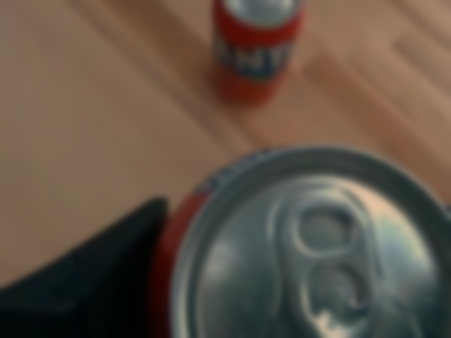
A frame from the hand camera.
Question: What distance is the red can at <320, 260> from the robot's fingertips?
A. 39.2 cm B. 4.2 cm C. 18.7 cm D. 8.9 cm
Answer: B

